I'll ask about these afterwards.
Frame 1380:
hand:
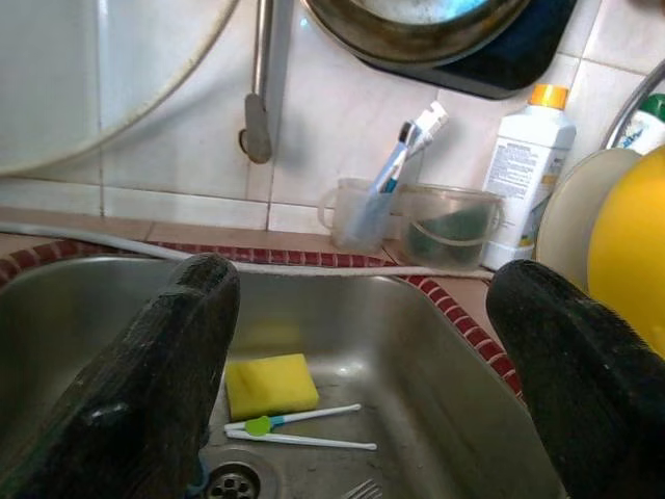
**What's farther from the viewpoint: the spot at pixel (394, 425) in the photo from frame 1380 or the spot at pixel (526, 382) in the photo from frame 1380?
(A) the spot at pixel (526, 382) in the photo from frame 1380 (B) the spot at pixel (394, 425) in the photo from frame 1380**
B

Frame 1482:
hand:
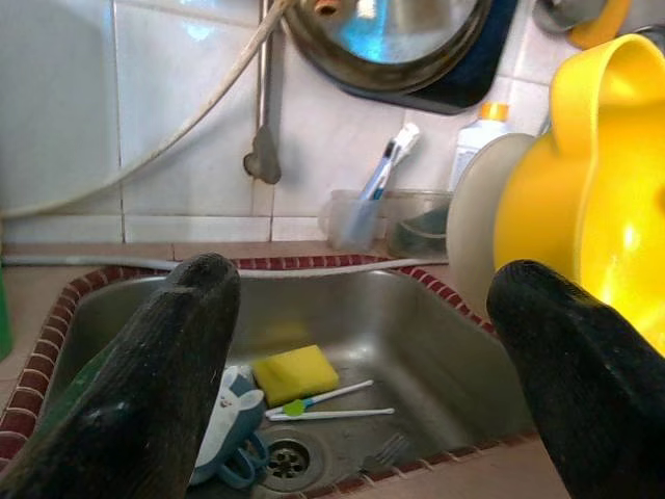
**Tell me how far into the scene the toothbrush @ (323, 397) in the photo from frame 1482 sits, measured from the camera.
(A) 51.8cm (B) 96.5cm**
A

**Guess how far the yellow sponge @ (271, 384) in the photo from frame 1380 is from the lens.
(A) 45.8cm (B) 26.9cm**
A

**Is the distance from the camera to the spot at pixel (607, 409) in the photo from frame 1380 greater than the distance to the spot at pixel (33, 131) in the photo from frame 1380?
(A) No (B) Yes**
A

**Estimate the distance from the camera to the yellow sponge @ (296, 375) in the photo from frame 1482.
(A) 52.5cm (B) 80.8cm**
A

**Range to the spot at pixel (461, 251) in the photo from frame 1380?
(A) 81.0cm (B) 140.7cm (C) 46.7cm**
C

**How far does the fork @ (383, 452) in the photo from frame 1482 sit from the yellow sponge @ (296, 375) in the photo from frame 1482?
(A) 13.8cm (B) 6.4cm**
A

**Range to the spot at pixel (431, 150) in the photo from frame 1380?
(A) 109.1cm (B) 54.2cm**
B

